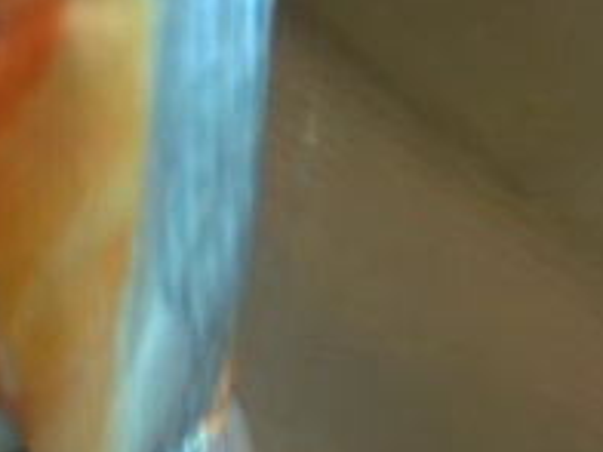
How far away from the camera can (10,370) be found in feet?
0.26

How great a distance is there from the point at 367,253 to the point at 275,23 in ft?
0.30

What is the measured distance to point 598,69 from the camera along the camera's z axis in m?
0.34

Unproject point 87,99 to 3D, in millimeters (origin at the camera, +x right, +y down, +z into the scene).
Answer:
(-16, -9, 71)

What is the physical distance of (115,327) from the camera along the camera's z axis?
0.07 meters

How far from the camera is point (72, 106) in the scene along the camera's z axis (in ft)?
0.23

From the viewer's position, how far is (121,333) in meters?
0.07

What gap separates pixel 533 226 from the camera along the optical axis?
395mm

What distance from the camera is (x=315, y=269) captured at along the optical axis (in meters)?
0.35

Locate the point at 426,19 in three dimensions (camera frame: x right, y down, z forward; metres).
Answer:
(0.041, -0.072, 0.353)

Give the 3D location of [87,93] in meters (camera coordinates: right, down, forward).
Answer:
(-0.016, -0.010, 0.071)

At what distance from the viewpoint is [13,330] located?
76mm

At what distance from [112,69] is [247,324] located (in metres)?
0.26

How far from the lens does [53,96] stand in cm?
7.1
